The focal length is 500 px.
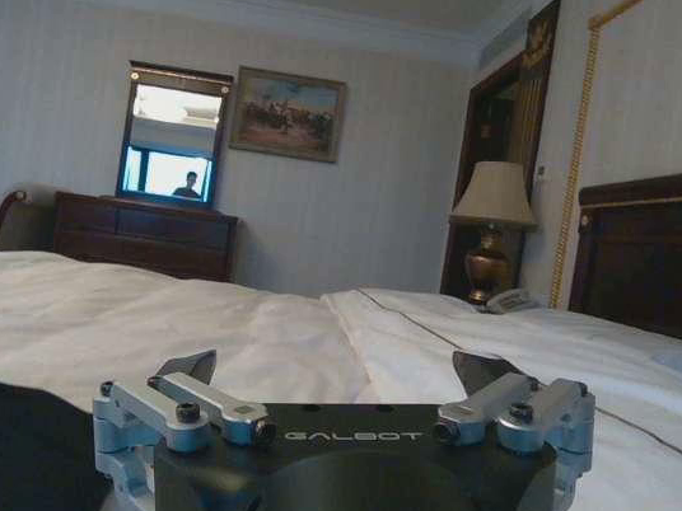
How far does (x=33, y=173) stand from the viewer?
3.448 metres

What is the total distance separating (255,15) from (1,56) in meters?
1.834

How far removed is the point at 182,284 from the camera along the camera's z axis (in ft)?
4.901

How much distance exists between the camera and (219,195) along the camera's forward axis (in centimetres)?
363.7

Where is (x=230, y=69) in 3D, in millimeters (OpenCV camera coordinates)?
(-810, -1374, 3600)

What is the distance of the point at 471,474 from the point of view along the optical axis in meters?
0.115

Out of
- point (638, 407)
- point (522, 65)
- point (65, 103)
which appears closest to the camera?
point (638, 407)

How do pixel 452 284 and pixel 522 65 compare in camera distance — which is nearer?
pixel 522 65

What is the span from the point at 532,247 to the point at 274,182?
1900 millimetres

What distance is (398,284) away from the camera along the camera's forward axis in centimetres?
383.9

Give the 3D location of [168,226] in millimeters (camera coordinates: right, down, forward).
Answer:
(-1098, -183, 3117)

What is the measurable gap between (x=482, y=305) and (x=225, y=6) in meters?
2.791

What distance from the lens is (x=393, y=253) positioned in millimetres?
3829

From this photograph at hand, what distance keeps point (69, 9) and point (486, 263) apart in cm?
334.8

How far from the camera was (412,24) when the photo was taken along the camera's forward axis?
12.220ft

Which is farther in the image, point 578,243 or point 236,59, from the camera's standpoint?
point 236,59

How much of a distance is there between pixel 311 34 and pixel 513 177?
2.041 m

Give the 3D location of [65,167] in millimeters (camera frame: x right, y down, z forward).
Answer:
(-1993, -641, 3476)

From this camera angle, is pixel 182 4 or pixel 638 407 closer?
pixel 638 407

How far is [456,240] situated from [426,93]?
1.147m

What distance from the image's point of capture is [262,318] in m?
1.107

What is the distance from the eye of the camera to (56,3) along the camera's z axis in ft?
11.158

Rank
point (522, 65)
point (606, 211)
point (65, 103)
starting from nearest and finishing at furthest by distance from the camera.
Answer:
point (606, 211) < point (522, 65) < point (65, 103)
